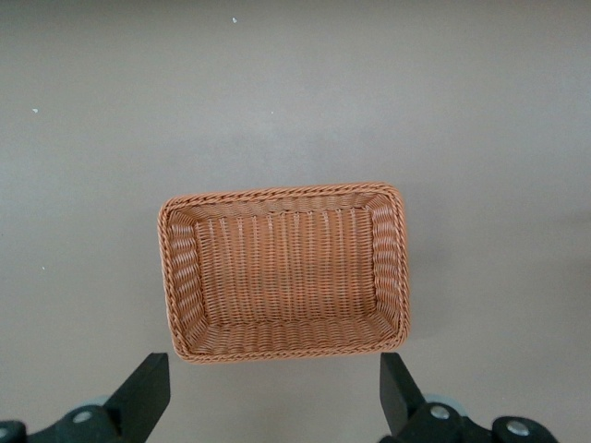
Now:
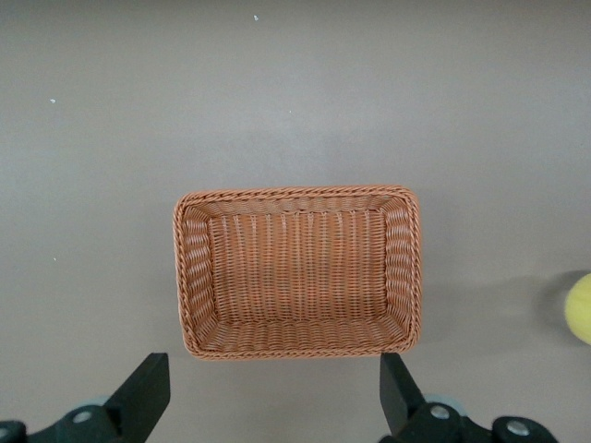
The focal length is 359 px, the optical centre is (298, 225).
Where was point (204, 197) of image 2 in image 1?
[188, 201]
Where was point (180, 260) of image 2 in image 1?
[167, 265]
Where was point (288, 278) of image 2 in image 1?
[276, 279]
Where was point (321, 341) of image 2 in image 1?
[311, 340]
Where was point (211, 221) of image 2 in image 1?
[198, 224]
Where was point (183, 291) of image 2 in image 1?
[170, 295]
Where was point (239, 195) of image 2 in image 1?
[223, 197]
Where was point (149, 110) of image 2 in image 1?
[131, 116]
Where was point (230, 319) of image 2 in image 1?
[220, 322]
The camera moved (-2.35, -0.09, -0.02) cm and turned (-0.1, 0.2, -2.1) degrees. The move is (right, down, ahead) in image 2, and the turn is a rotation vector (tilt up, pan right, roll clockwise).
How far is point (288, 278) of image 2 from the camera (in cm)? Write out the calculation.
Same point in image 1: (276, 279)
Lens distortion: small
With the camera's turn undone = (276, 279) rotated by (0.1, -0.2, 2.1) degrees = (273, 278)
Parallax in x = 273 - 288 = -15 px
Pixels from centre = 273 - 298 = -25 px
Depth = (focal length * move right - pixels from centre * move ahead) / parallax = (359 * (-2.35) - (-25) * (-0.02)) / (-15) = (-843.65 - 0.5) / (-15) = -844.15 / (-15) = 56.3 cm
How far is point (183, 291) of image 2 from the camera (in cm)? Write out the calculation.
Same point in image 1: (170, 295)
Lens distortion: small
With the camera's turn undone = (170, 295) rotated by (0.1, -0.2, 2.1) degrees = (166, 290)
Parallax in x = 166 - 183 = -17 px
Pixels from centre = 166 - 298 = -132 px
Depth = (focal length * move right - pixels from centre * move ahead) / parallax = (359 * (-2.35) - (-132) * (-0.02)) / (-17) = (-843.65 - 2.64) / (-17) = -846.29 / (-17) = 49.8 cm
